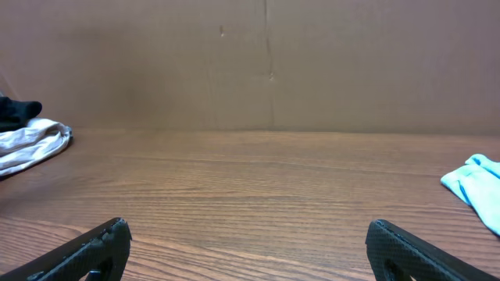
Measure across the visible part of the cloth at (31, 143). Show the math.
Real span ≈ 8.6 cm
Endpoints: (24, 127), (39, 161)
Span in pixels = √((39 − 24)² + (161 − 127)²) = 37 px
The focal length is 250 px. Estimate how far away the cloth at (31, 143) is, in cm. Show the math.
Distance from the camera = focal length × real span / span in pixels = 250 × 8.6 / 37 = 58.1 cm
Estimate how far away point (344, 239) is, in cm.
32.1
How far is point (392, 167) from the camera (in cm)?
45.3
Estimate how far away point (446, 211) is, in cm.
34.7
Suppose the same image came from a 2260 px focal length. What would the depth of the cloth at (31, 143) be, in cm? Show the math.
Distance from the camera = focal length × real span / span in pixels = 2260 × 8.6 / 37 = 525.3 cm
